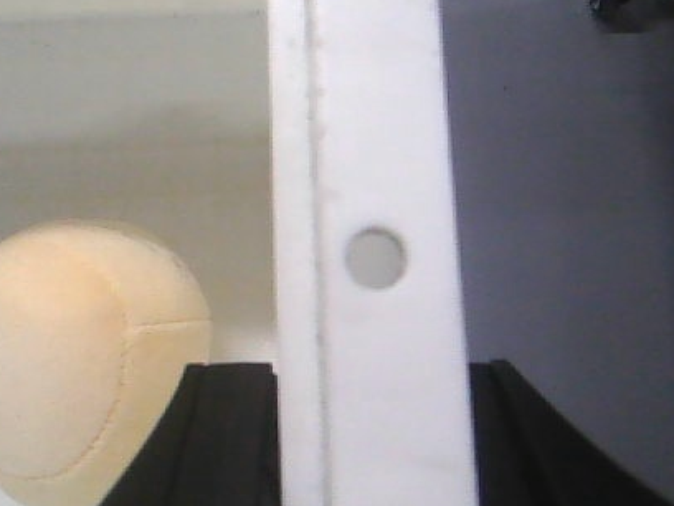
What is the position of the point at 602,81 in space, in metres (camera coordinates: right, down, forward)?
(0.420, -0.272, 1.282)

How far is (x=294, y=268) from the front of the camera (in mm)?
83

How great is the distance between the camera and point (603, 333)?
119.0 cm

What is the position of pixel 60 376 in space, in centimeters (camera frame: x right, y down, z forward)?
(-7.8, 3.4, 23.4)

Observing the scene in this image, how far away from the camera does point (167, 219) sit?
31.8cm

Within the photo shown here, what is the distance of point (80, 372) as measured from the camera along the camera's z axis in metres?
0.23

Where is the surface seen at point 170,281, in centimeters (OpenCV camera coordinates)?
(-5.1, 0.9, 25.2)

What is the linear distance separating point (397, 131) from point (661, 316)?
1.21 m

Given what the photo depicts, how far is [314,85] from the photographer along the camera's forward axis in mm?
84

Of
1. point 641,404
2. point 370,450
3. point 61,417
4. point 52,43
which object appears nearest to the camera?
point 370,450

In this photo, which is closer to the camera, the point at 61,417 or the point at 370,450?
the point at 370,450

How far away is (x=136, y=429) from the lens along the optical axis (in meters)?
0.24

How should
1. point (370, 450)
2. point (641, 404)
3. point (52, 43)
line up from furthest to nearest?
1. point (641, 404)
2. point (52, 43)
3. point (370, 450)

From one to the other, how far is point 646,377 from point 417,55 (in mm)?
1187

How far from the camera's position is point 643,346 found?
1185 mm

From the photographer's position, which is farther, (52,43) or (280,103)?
(52,43)

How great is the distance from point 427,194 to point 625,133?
4.160ft

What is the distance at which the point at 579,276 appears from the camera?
1.20 m

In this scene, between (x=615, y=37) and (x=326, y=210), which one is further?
(x=615, y=37)

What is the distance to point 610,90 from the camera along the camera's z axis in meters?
1.28

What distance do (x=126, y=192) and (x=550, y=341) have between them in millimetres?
972

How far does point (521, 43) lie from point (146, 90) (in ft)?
3.62

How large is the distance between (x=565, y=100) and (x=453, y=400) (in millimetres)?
1278
